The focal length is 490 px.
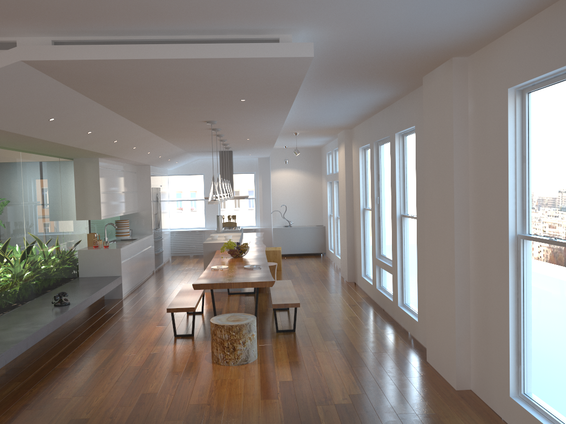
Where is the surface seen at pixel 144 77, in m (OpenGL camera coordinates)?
(-0.99, 0.97, -3.51)

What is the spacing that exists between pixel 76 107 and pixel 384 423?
3640 mm

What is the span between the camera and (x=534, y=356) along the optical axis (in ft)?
10.6

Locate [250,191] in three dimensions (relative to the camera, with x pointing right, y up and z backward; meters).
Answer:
(-0.87, 0.54, -13.16)

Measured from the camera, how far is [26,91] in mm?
3537

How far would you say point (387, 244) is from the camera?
6787 mm

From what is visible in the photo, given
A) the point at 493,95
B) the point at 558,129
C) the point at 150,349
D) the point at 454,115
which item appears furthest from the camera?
the point at 150,349

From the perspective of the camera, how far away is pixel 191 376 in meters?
4.50

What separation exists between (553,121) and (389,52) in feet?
4.19

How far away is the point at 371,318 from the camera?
6.31m

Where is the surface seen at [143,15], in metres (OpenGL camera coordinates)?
(-0.79, 1.12, -2.79)

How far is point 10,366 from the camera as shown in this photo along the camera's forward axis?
4.85 m

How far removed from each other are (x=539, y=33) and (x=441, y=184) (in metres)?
1.54

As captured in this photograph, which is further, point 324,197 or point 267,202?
point 267,202

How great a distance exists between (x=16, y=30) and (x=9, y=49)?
12 centimetres

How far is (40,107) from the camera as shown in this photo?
13.1 feet

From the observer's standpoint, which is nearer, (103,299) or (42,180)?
(42,180)

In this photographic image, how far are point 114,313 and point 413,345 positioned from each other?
4.13 metres

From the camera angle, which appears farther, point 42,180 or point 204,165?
point 204,165

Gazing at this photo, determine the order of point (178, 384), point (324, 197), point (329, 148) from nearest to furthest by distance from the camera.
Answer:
1. point (178, 384)
2. point (329, 148)
3. point (324, 197)

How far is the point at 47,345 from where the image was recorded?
5.53 metres

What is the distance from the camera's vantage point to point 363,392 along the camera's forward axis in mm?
4035

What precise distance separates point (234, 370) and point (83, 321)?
9.55 feet
